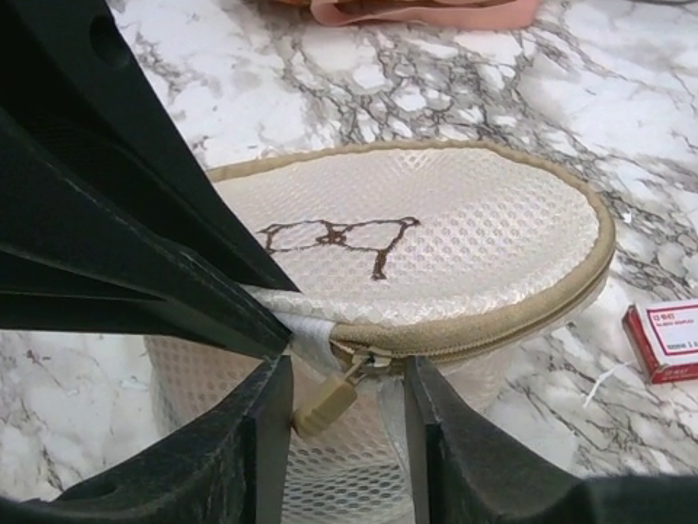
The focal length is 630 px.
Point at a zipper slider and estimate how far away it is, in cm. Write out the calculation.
Pixel: (332, 398)
Opposite edges: (297, 433), (376, 354)
Size in pixels = sqrt((376 - 297)^2 + (433 - 354)^2) = 112 px
Physical size: about 2.6 cm
Depth = focal length * physical size / size in pixels = 630 * 2.6 / 112 = 14.6 cm
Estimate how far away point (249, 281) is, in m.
0.151
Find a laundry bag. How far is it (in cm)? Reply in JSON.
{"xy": [439, 240], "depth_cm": 19.7}
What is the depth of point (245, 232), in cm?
14.4
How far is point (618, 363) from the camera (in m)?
0.308
